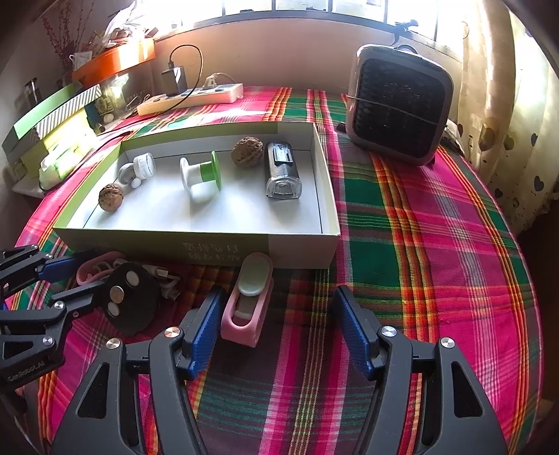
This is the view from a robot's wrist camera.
### Could you figure out which of the charger at (174, 81) and the pale green cap at (255, 276) is farther away?
charger

### How far away from the viewer does the green-and-white box at (300, 245) sit in inches?
4.5

### Give an estimate of the distance between the black lamp at (281, 168) and the charger at (174, 81). (Unit: inches)
15.4

### From where this photo was taken, how far away is the grey heater at (398, 105) in inches?
6.5

### How far is the black lamp at (281, 168) from where the picture was taken in inches?
6.5

